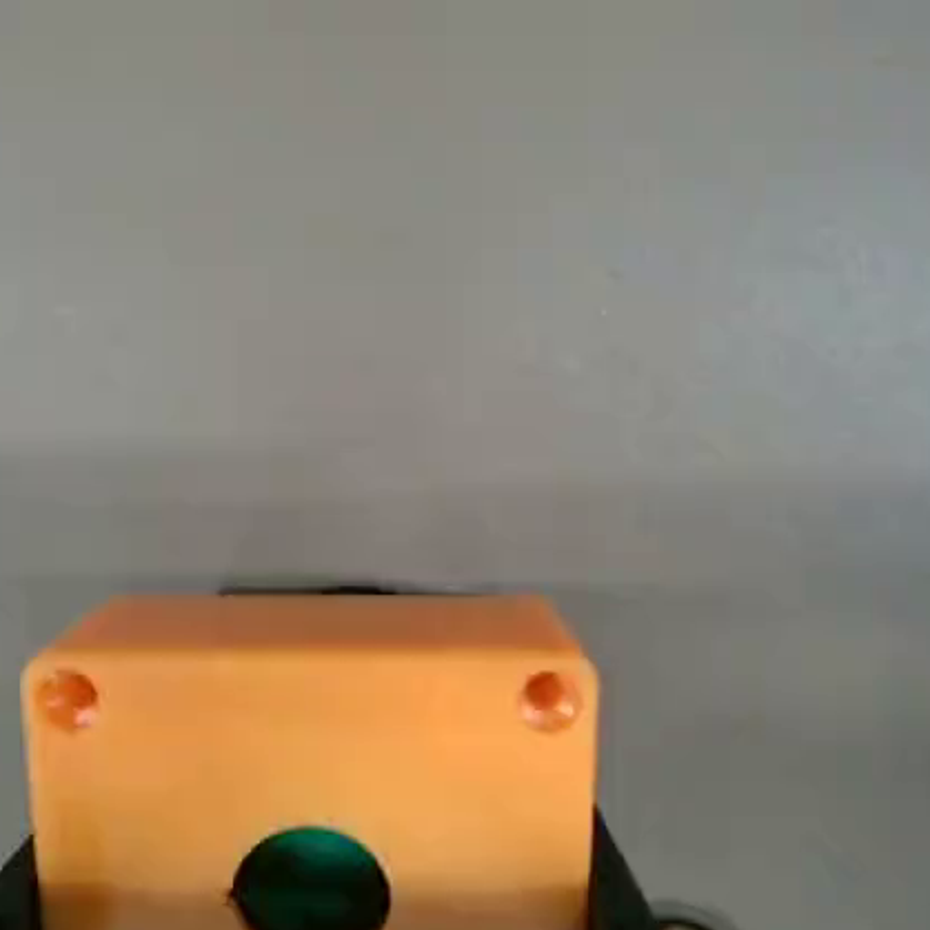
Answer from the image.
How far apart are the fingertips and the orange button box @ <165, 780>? 4.7 cm.
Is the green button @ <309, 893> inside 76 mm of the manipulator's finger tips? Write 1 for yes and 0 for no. 1
